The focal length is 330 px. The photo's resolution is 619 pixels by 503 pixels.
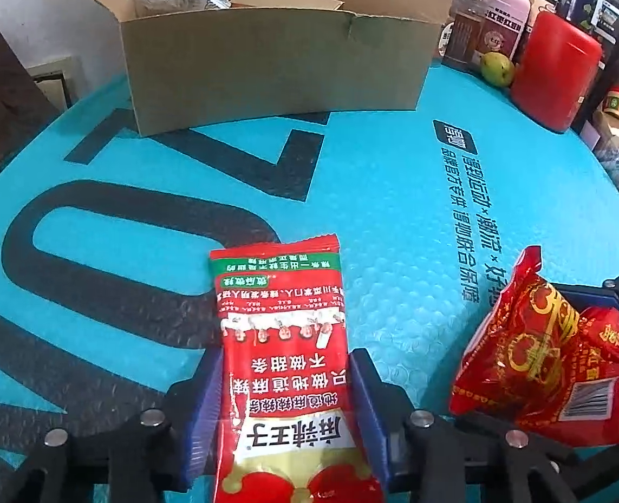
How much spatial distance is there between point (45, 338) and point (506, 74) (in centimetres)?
54.8

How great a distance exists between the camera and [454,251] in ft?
0.568

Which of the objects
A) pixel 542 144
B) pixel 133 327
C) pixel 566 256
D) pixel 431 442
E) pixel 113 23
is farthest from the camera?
pixel 113 23

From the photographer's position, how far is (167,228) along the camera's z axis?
156 millimetres

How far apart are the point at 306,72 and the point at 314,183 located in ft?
0.279

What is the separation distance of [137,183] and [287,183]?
0.288 ft

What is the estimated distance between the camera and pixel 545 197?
0.230m

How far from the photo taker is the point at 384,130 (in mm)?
238

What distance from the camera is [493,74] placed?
367mm

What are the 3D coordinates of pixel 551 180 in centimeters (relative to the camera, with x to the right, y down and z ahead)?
(23.1, -7.0, 25.1)

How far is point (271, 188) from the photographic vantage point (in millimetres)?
182

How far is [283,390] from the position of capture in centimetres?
10.7

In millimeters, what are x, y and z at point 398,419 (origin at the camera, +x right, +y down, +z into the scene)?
(24, 43, 77)

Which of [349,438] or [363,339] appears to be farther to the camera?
[363,339]

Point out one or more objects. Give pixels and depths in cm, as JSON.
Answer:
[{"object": "flat red sachet", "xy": [290, 389], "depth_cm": 10.8}, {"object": "turquoise worktop", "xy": [393, 204], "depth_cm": 18.7}]

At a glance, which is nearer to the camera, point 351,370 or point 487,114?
point 351,370

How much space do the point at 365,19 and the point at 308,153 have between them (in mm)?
102

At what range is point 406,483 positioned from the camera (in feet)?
0.200
